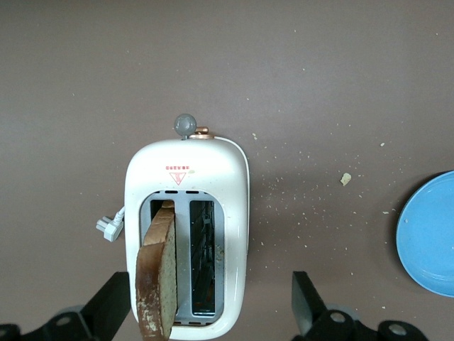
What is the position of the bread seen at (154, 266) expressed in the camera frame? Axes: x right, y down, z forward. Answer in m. -0.061, 0.075, 0.223
